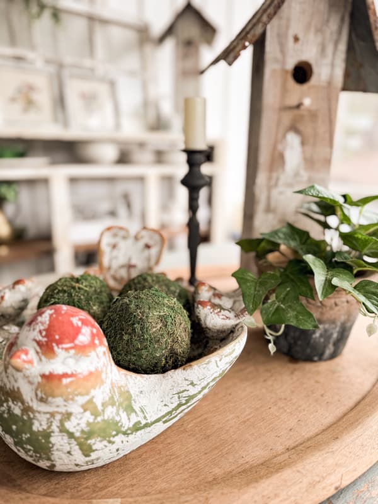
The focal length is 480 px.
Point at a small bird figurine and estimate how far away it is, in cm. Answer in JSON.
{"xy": [218, 310], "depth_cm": 53.5}
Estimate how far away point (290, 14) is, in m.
0.675
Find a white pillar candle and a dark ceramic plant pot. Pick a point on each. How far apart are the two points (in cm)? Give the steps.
White pillar candle: pixel (194, 123), depth: about 67.5 cm
Dark ceramic plant pot: pixel (327, 330), depth: about 60.4 cm
Difference in the image plane: about 32.5 cm
Depth difference = 67.5 - 60.4 = 7.1 cm
Total distance = sqrt(difference in the image plane^2 + depth difference^2) = sqrt(32.5^2 + 7.1^2) = 33.3 cm
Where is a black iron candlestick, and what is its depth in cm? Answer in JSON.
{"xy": [194, 189], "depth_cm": 68.9}
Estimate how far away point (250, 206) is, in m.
0.763
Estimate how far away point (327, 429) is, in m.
0.514
